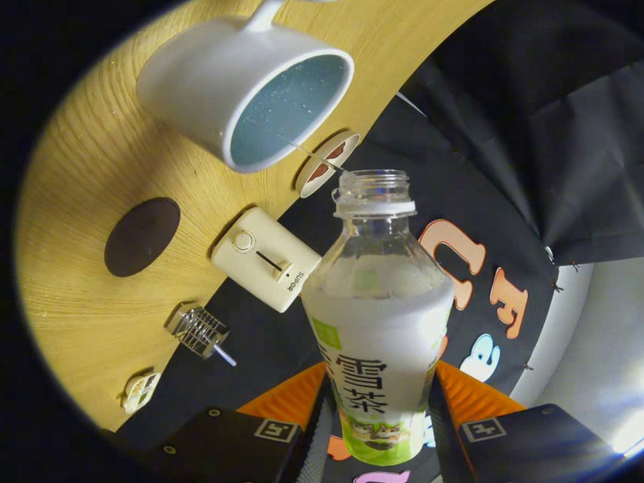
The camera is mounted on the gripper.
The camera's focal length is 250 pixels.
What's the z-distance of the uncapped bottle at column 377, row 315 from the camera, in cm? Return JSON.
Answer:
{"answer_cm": 7.4}
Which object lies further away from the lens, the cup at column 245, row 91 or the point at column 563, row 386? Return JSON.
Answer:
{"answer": "point at column 563, row 386"}
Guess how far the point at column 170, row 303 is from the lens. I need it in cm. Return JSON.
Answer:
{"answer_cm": 33.0}
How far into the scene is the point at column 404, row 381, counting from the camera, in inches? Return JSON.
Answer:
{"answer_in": 3.3}
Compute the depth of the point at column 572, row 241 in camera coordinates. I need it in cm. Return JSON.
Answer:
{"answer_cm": 80.2}
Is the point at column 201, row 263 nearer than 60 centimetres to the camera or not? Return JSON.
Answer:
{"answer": true}
